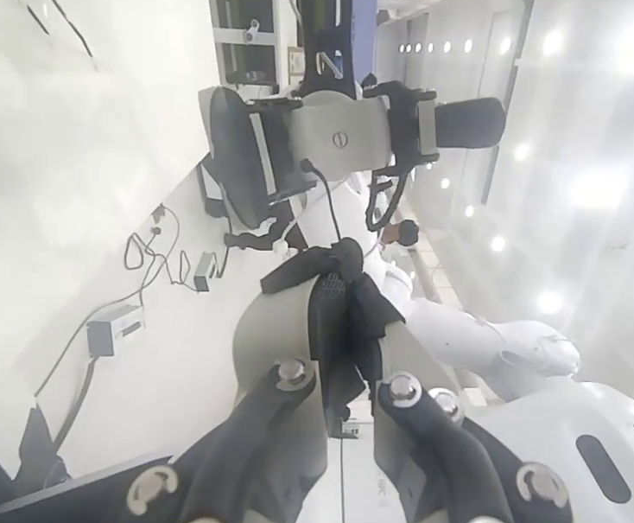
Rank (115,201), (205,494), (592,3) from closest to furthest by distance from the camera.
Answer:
(205,494) → (115,201) → (592,3)

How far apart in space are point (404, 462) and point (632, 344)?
5.012m

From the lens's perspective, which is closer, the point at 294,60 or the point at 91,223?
the point at 91,223

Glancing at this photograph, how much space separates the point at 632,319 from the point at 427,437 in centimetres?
497.5

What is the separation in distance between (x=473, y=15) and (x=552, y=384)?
6.952 metres

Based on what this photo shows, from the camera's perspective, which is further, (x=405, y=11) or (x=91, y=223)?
(x=405, y=11)

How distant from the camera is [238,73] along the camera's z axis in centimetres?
308.7

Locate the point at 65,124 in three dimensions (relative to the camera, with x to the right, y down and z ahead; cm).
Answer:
(-19.0, -10.2, 33.0)

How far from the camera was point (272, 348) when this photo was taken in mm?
112

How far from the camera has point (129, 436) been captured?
66.13 inches

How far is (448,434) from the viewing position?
2.88 inches

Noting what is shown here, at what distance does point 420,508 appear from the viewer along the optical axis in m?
0.074

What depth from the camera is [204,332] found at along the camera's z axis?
8.591ft

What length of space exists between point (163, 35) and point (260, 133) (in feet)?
1.357

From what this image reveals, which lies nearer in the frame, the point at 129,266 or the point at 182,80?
the point at 182,80

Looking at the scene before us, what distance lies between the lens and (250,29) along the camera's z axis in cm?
207.8

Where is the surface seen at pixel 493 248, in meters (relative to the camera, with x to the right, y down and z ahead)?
(2.705, -0.167, 5.559)

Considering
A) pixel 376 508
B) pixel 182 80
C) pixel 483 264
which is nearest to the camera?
pixel 376 508

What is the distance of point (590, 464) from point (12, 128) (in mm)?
562

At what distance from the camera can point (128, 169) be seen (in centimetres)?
42.4

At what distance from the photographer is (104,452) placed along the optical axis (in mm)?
1509

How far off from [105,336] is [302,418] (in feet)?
5.236

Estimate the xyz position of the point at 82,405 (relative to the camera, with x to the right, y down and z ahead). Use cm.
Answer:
(-79.8, 51.2, 140.0)
